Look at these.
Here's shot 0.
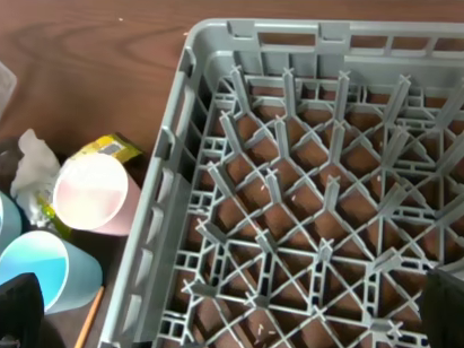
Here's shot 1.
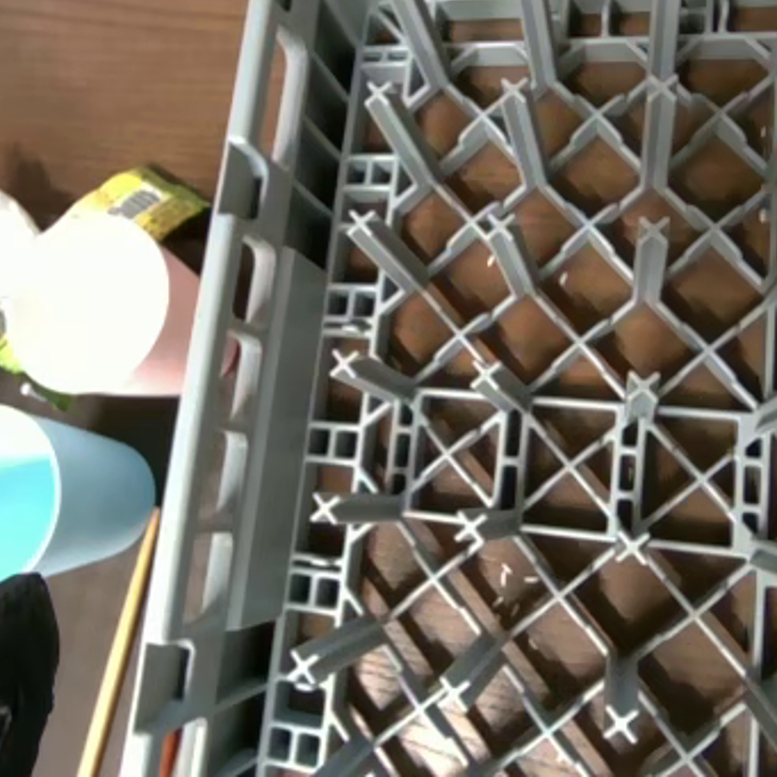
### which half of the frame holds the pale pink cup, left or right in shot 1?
left

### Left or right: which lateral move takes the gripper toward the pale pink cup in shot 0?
left

